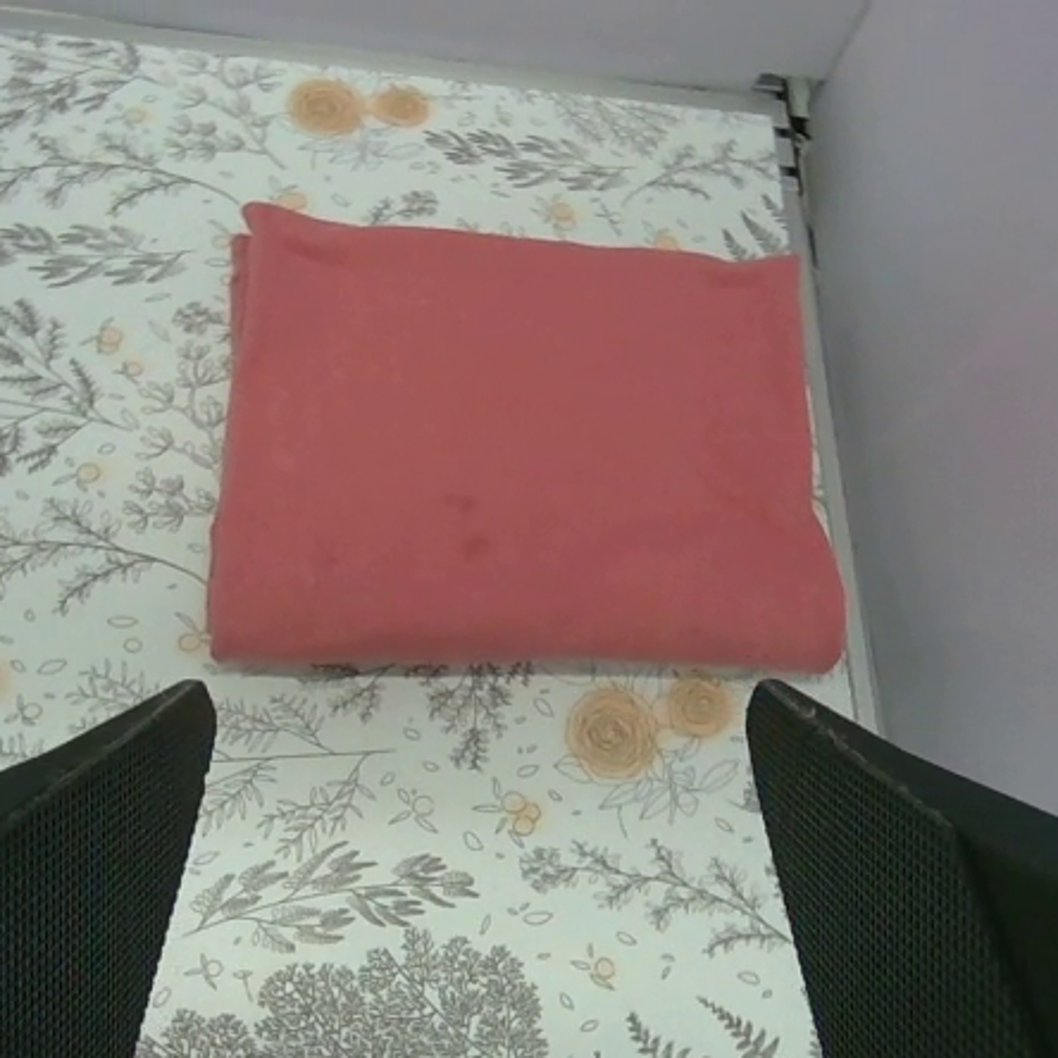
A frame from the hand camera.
Question: Before the grasp: does the cloth at x=511, y=446 fit within a 500 mm grip aperture?
Answer: yes

